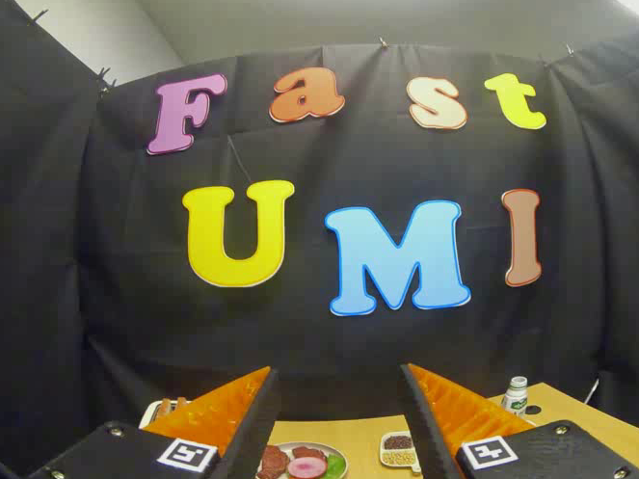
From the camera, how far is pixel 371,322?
around 28.6 inches
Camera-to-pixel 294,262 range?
around 29.3 inches
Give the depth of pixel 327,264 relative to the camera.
around 29.2 inches
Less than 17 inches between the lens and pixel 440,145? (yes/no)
no
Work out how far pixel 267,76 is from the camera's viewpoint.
around 31.8 inches
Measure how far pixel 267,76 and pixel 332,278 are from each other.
around 27.5 inches
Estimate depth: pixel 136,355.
around 28.7 inches
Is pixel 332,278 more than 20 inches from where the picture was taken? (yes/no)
yes
